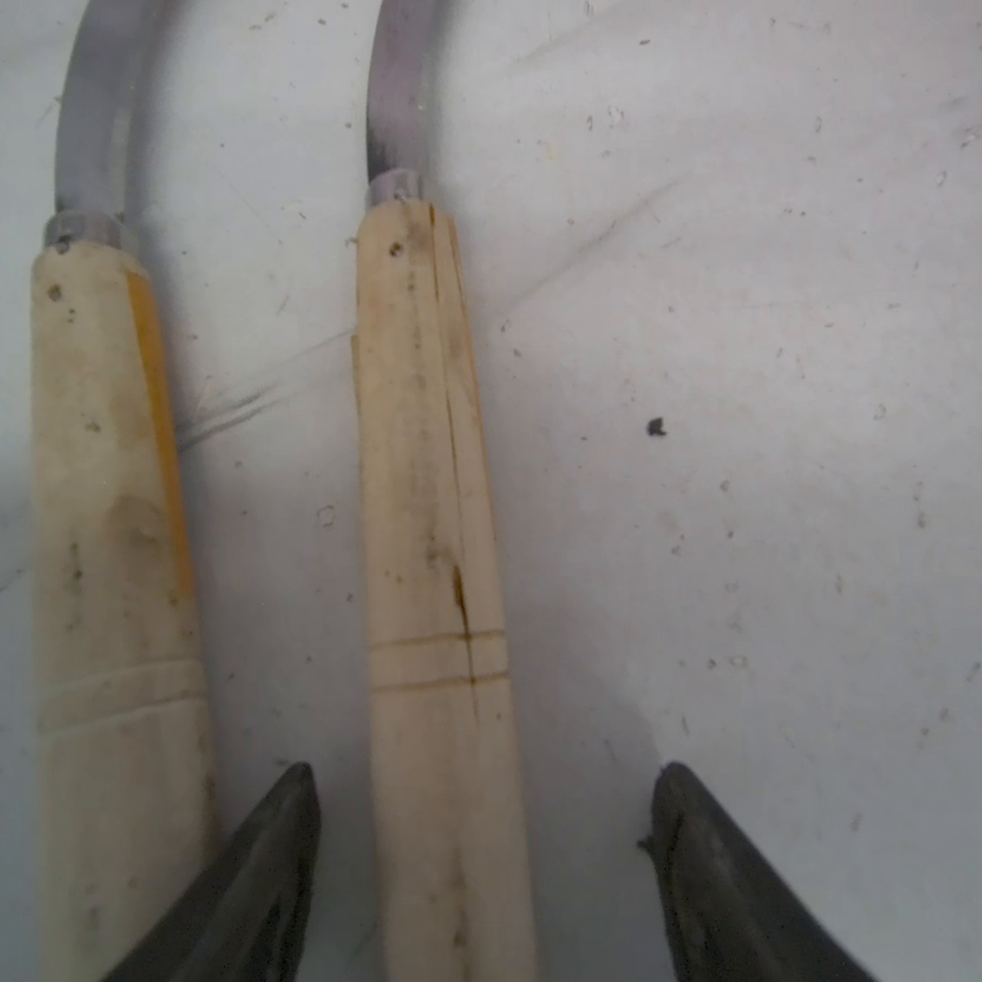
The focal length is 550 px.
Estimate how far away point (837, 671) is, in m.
0.102
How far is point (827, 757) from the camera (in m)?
0.099
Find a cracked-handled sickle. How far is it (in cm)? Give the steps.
Position in the image: (443, 727)
Endpoints: (362, 499), (488, 488)
Span in the image = √((488 − 362)² + (499 − 488)²) = 126 px
Physical span ≈ 2.1 cm
Depth = focal length × physical span ÷ span in the image = 550 × 2.1 ÷ 126 = 9.2 cm
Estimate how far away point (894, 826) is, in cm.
9.6
